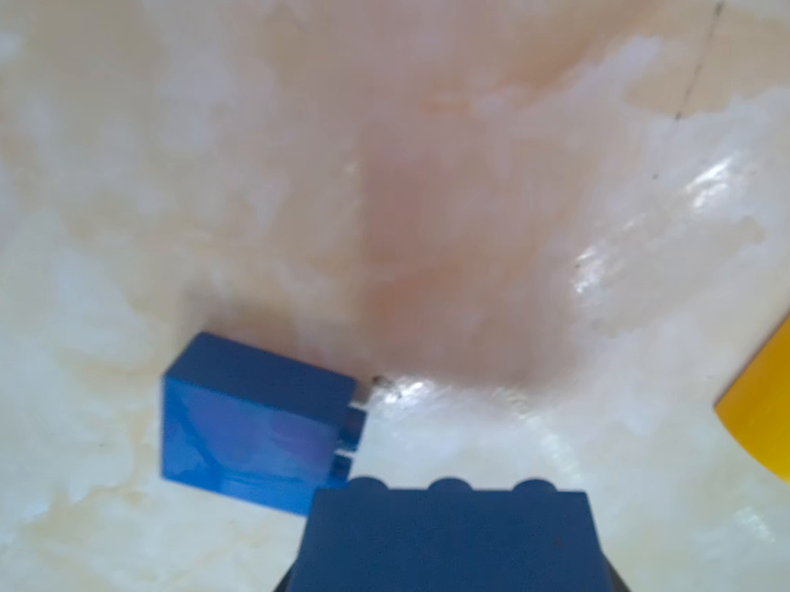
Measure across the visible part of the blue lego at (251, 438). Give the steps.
Actual span: about 3.4 cm
Edge pixels: (234, 496), (278, 355)
Span in the image = sqrt((278 - 234)^2 + (496 - 355)^2) = 148 px
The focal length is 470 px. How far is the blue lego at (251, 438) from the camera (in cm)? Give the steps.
Depth = focal length * actual span / span in the image = 470 * 3.4 / 148 = 10.8 cm
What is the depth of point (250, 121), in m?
0.09
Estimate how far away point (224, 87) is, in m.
0.08
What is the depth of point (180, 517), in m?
0.14
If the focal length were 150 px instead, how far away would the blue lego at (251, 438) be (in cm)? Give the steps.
Depth = focal length * actual span / span in the image = 150 * 3.4 / 148 = 3.4 cm
